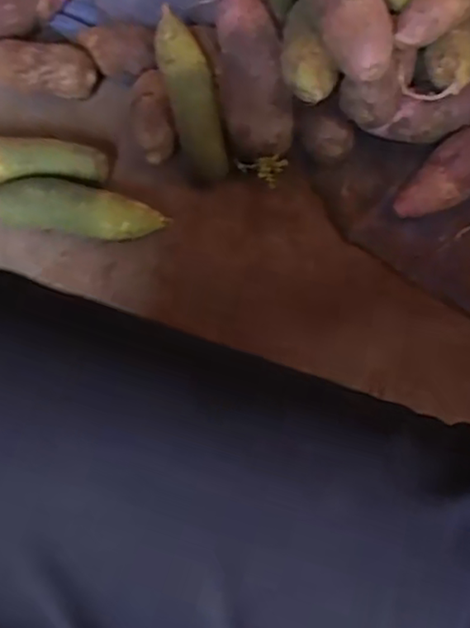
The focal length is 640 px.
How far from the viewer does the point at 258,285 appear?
28.94 inches

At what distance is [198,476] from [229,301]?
52.8cm

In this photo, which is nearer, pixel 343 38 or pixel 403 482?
pixel 403 482

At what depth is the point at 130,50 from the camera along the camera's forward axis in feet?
2.688

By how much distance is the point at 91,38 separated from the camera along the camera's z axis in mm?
834

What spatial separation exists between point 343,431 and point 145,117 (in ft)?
1.995

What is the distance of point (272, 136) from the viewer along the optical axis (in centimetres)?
74.1

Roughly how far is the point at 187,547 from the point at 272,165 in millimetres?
628

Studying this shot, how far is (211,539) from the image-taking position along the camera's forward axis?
0.210 metres

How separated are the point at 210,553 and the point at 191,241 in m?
0.576

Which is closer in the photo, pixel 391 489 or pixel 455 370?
pixel 391 489

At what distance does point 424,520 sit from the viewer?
0.247 m

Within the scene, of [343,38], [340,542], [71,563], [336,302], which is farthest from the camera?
[336,302]

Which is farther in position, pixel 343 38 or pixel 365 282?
pixel 365 282

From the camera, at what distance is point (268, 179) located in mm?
785

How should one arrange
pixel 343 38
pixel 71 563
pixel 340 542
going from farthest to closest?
1. pixel 343 38
2. pixel 340 542
3. pixel 71 563

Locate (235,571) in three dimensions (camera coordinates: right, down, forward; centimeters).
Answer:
(0.0, 8.6, 21.4)

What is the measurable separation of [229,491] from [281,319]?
1.654 ft

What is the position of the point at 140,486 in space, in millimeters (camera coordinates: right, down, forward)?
(-30, 55, 203)

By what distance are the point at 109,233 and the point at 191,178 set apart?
0.126 metres

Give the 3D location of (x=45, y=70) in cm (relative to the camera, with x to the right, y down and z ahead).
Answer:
(-23.2, -29.7, 80.0)

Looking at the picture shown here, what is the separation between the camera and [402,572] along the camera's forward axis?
0.241 meters

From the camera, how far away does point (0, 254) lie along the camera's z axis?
0.751 meters
